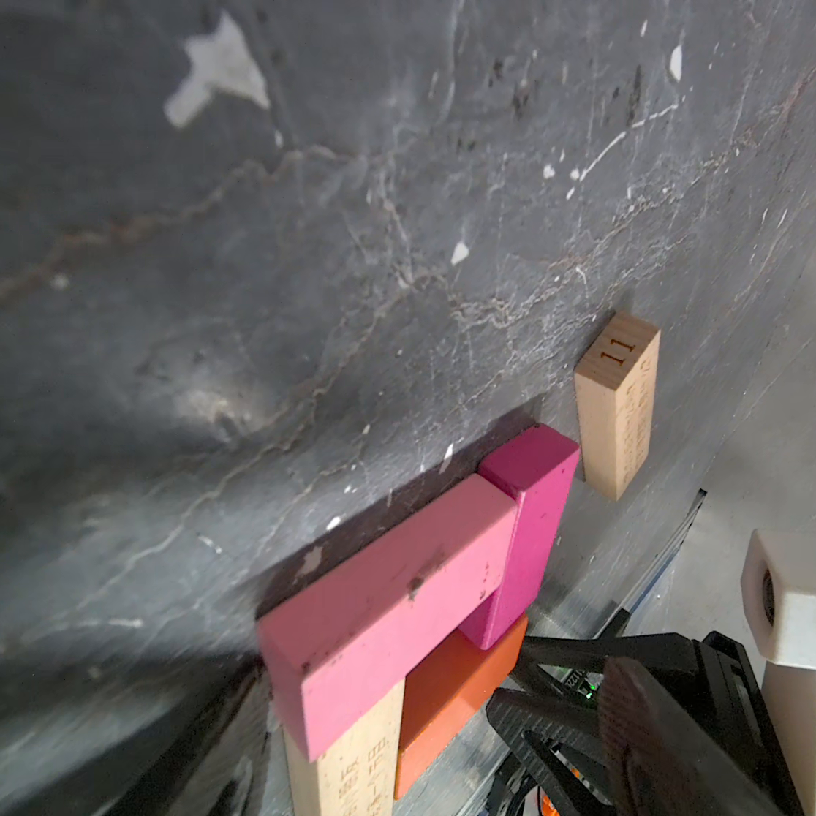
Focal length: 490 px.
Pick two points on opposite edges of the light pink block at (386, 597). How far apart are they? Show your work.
True span ≈ 6.2 cm
Endpoints: (274, 702), (501, 491)
Span in pixels = √((501 − 274)² + (702 − 491)²) = 310 px
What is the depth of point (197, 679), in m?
0.083
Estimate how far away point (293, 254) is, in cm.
6.3
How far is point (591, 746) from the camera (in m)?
0.173
